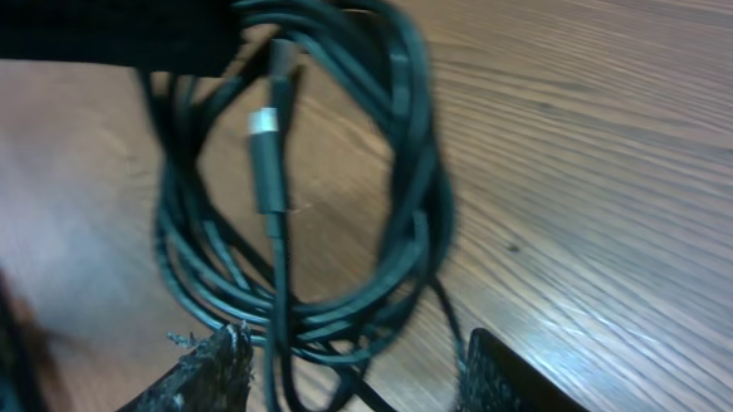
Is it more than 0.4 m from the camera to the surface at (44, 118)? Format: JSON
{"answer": true}
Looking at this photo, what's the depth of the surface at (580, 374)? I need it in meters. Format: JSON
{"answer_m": 0.239}
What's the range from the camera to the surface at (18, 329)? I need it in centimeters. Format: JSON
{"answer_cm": 41.5}
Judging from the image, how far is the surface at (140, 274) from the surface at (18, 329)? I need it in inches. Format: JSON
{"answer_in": 6.1}
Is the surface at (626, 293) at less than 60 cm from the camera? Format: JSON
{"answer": true}
